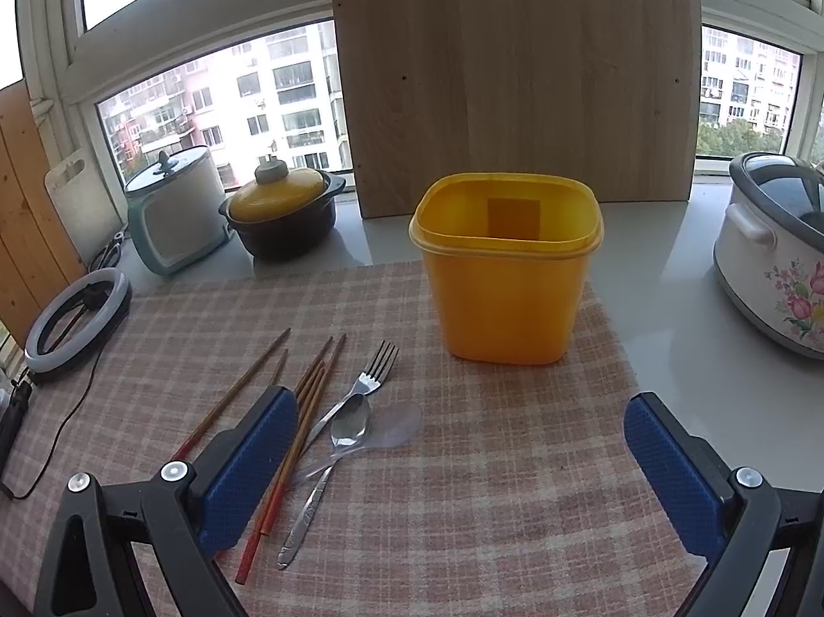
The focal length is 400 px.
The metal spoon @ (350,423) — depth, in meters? 0.314 m.
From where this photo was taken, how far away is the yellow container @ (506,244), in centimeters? 26.3 cm.
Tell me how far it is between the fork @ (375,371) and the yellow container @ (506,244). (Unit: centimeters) 18.4 cm.
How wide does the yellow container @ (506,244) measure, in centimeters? 12.0 cm.
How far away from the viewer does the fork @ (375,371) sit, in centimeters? 35.9 cm.
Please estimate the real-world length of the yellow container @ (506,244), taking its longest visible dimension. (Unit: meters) 0.172 m.
